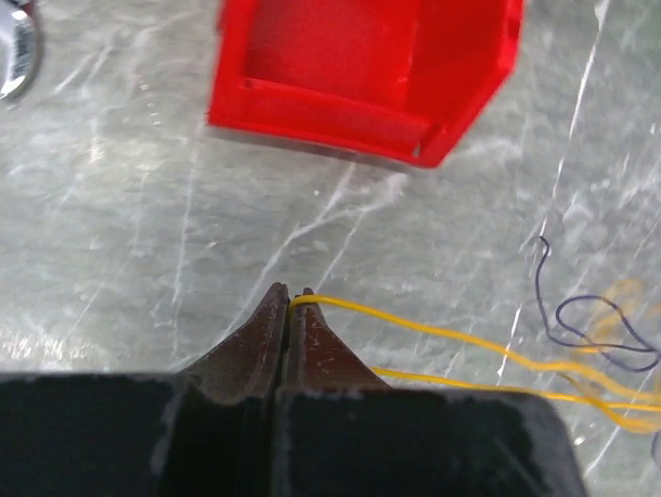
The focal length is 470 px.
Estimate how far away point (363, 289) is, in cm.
27.1
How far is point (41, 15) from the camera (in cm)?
21.0
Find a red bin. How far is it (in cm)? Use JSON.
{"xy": [364, 67], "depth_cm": 25.7}
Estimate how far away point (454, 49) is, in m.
0.228
